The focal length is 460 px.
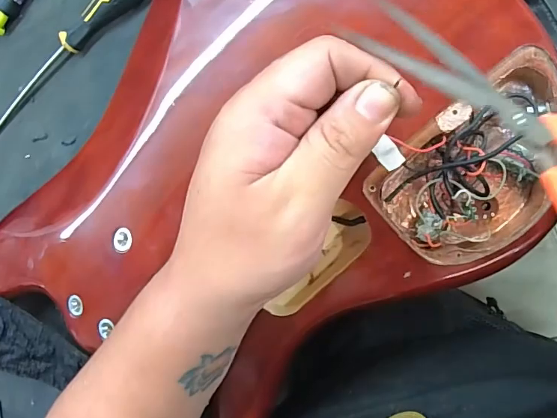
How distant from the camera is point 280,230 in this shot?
17.6 cm

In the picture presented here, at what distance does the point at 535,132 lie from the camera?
17.0 cm

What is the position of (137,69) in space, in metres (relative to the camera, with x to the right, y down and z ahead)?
(-0.101, -0.099, 0.301)

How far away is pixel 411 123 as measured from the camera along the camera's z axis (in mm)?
256

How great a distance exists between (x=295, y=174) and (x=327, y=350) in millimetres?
232

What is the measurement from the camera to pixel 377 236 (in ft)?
0.851

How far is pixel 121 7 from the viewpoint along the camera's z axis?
1.160 feet

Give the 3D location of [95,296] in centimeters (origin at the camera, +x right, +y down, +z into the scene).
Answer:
(-12.9, 5.4, 29.9)

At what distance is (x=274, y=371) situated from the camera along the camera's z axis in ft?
0.897

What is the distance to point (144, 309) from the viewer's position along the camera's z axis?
0.217 m

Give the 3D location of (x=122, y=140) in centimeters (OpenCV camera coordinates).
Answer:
(-10.6, -4.9, 29.8)

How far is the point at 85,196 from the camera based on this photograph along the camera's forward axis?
0.304 m

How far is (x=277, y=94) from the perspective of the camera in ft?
0.579

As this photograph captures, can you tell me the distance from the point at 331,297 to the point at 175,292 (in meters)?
0.099
